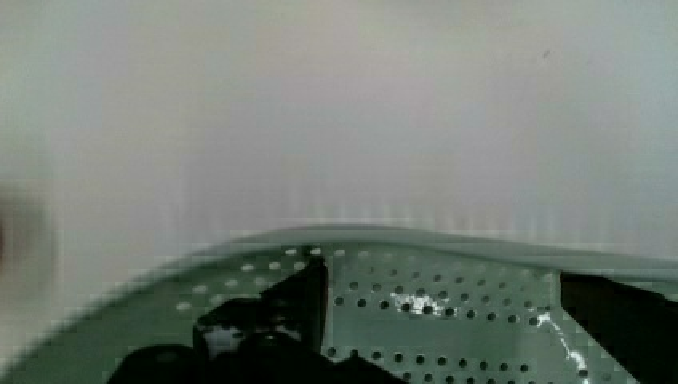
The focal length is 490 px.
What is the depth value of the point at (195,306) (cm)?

About 19.2 cm from the camera.

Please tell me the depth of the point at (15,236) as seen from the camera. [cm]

19.5 cm or so.

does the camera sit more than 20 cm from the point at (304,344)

no

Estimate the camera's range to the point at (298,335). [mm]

It's roughly 107 mm from the lens.

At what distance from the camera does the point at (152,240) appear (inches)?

I'd estimate 7.6 in.

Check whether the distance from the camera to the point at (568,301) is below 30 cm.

yes

